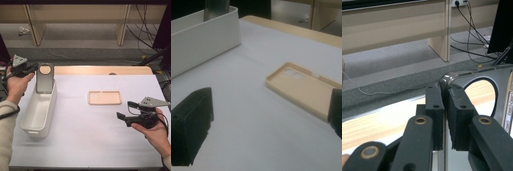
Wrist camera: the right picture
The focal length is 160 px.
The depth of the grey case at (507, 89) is 157 millimetres.
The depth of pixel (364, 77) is 1709 millimetres.
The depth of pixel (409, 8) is 1372 millimetres.
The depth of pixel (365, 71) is 1803 millimetres.
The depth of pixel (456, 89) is 102 millimetres.
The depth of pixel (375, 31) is 1402 millimetres.
